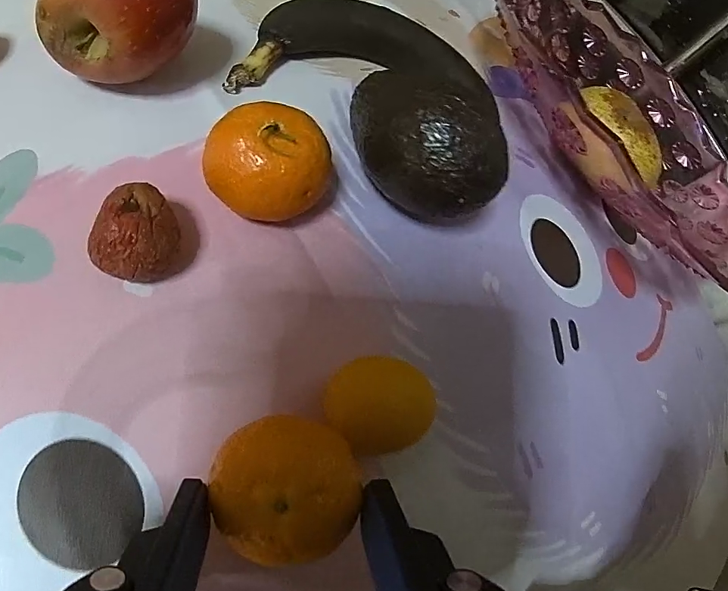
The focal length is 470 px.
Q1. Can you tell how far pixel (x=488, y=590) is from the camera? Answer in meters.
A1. Approximately 0.069 m

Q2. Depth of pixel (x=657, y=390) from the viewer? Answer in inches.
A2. Approximately 9.7 in

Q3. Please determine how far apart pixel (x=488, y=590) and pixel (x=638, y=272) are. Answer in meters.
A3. Approximately 0.277 m

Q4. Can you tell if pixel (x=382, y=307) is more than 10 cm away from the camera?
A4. Yep

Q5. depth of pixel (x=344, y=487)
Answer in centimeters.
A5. Approximately 10.5 cm

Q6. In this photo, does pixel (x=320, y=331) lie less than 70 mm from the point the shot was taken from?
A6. Nope

